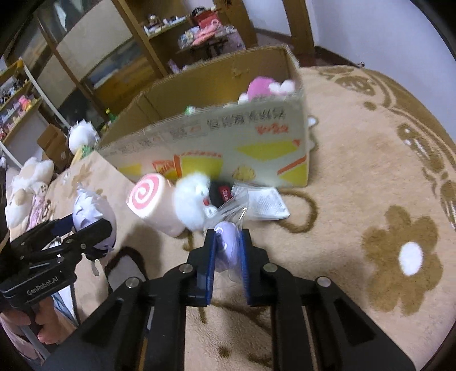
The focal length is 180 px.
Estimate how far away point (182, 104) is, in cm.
26.7
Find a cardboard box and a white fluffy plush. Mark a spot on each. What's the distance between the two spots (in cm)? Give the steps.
Cardboard box: at (257, 141), depth ≈ 13.2 cm
White fluffy plush: at (192, 188), depth ≈ 16.7 cm
Offset across the image ≈ 6.8 cm
Depth offset = 16.7 − 13.2 = 3.5 cm
Distance = √(offset across the image² + depth offset²) = √(6.8² + 3.5²) = 7.6 cm
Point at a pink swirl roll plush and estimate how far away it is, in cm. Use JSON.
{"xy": [149, 200], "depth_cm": 16.4}
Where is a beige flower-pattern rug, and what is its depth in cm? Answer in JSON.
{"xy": [371, 223], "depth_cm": 12.7}
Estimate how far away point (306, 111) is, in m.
0.10
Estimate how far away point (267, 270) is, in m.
0.07
